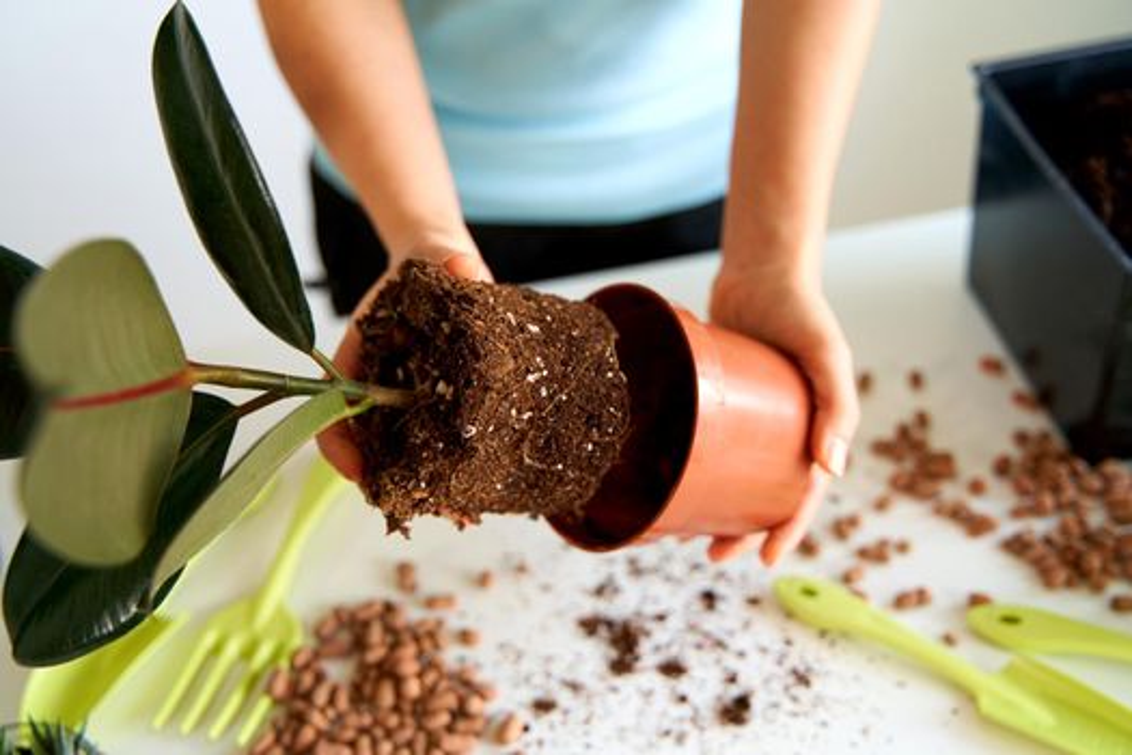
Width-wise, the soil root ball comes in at 11.4 centimetres.
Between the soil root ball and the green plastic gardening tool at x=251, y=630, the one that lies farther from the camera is the green plastic gardening tool.
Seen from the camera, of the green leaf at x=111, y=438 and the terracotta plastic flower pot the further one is the terracotta plastic flower pot.
